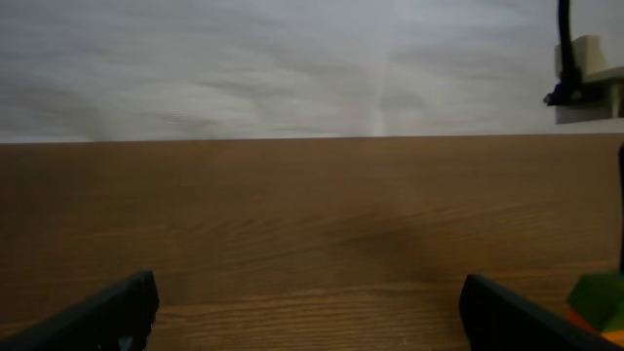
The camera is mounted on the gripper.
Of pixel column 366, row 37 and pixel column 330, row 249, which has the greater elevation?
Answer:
Pixel column 366, row 37
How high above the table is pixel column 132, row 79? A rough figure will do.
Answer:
12 centimeters
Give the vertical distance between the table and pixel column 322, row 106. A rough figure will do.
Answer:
7 centimeters
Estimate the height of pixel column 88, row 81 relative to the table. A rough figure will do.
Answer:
11 centimeters
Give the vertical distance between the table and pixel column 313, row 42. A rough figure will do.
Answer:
19 centimeters
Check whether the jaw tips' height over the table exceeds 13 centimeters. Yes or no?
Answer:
Yes
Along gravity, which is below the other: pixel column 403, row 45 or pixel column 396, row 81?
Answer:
Pixel column 396, row 81
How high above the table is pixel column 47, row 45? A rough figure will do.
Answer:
17 centimeters
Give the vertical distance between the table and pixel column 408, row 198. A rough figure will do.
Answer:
0 centimeters
